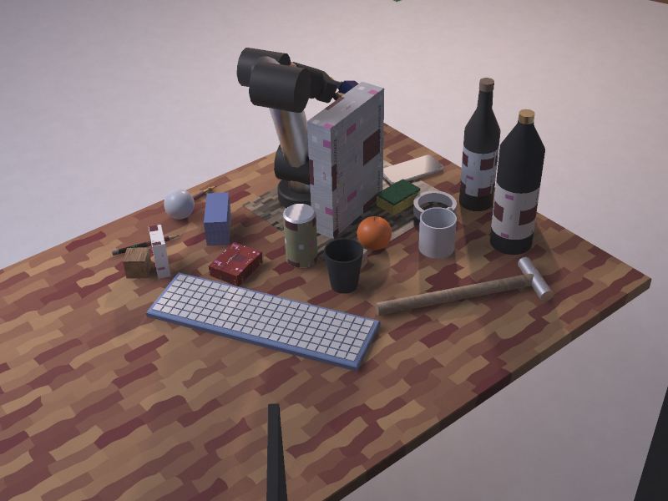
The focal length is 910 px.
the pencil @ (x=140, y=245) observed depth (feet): 6.3
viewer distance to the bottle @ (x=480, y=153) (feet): 6.3
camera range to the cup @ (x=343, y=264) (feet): 5.7
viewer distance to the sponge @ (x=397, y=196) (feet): 6.6
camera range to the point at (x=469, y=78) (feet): 12.9
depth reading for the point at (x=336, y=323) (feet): 5.6
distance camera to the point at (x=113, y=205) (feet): 10.6
